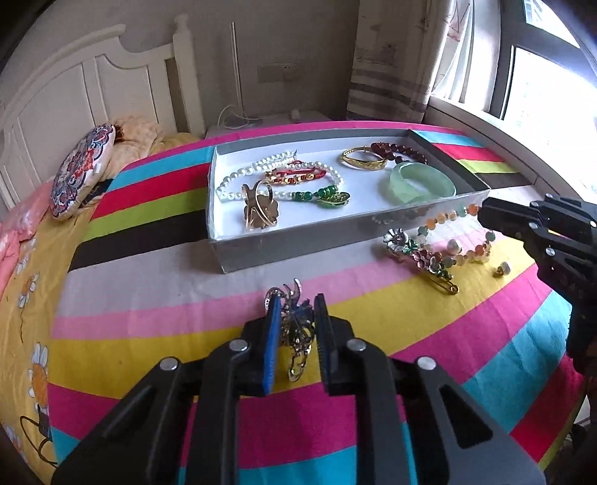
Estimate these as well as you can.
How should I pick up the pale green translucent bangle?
Gently by the rim, without squeezing
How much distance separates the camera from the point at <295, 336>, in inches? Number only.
4.5
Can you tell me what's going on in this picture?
A gripper is reaching toward a shiny metal piece on a colorful striped cloth, with a tray of jewelry behind it, a second black gripper on the right and a bed on the left.
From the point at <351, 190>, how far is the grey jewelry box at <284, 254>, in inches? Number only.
4.3
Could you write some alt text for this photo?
Black robotic grippers work over a brightly striped cloth beside a shallow tray of bracelets and other jewelry.
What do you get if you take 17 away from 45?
28
